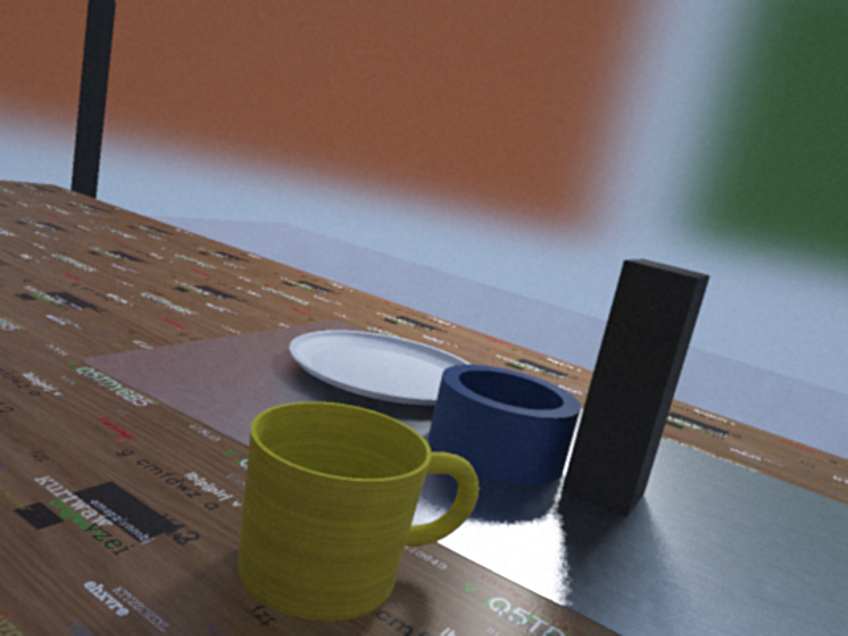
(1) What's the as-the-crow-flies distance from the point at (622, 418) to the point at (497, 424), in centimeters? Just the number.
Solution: 8
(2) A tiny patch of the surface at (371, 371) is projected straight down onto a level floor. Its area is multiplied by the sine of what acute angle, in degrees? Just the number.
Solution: 90
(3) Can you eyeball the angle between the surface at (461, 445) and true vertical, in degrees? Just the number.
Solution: 0
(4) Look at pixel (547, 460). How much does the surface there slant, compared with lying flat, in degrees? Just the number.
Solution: 90
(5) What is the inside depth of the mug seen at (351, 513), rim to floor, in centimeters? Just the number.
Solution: 6
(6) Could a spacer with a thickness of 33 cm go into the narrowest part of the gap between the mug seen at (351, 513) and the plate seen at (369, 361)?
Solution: nope
